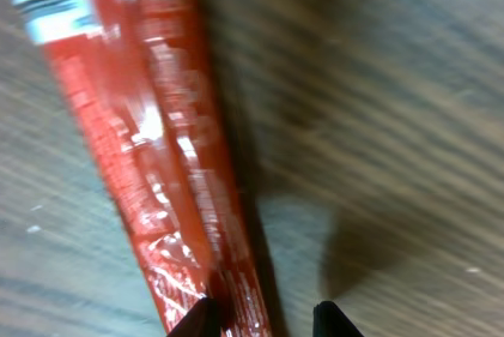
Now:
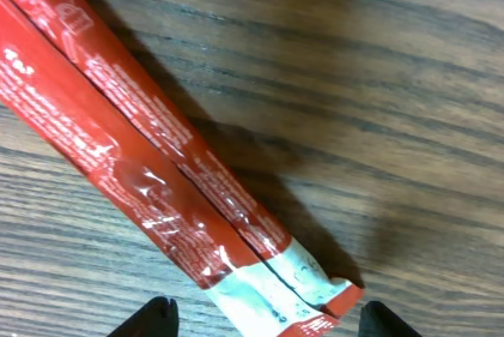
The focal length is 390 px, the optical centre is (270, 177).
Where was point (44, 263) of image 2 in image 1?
out of view
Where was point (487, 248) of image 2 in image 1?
out of view
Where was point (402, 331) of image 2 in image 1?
on the gripper
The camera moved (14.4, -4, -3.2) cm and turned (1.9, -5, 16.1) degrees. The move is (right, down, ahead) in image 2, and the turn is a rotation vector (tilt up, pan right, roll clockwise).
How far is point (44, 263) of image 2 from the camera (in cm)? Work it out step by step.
Same point in image 1: out of view, so can't triangulate
Estimated depth ≈ 10.8 cm
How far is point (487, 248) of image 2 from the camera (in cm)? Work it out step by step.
Same point in image 1: out of view, so can't triangulate
Estimated depth ≈ 10.2 cm
